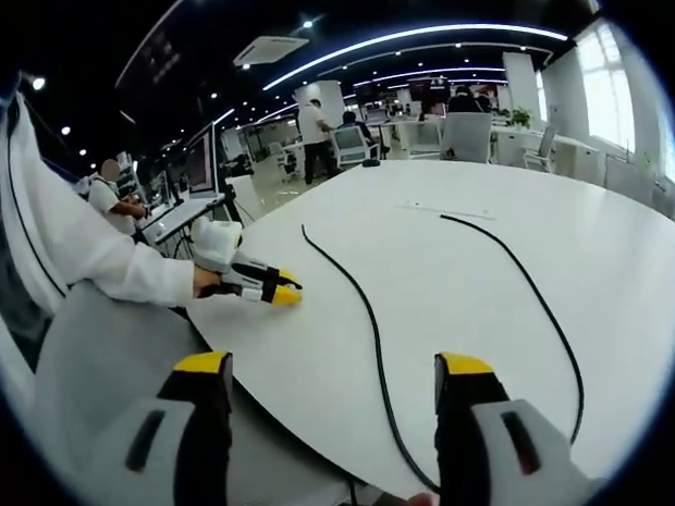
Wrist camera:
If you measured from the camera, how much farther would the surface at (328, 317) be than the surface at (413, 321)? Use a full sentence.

Behind the surface at (413, 321), at a greater camera distance, sits the surface at (328, 317), by 46 millimetres.

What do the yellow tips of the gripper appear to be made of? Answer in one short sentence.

They appear to be made of plastic or rubber.

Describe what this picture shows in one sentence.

A wrist or hand-held camera looks over a white table with two long black cables on it, while another gripper reaches in from the left and people work in an office behind.

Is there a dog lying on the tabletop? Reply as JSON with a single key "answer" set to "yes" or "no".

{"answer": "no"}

